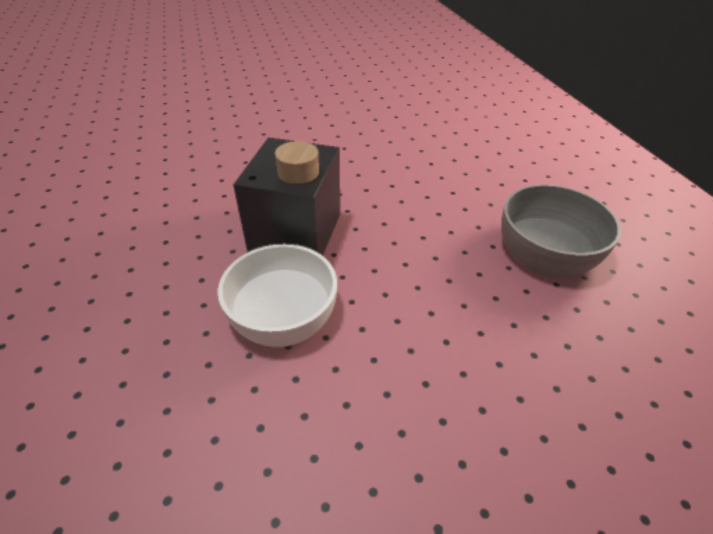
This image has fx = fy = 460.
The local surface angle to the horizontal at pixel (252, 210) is 90°.
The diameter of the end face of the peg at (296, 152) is 3.4 cm.
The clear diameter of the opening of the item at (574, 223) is 9.2 cm.
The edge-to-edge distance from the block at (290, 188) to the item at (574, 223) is 15.1 cm.
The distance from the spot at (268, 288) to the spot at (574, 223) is 29.5 cm.
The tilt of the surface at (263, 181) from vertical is 88°.
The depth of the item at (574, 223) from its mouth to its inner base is 3.3 cm.
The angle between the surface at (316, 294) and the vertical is 89°.
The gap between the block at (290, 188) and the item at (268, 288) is 1.0 cm.
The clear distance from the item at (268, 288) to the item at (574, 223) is 15.7 cm.
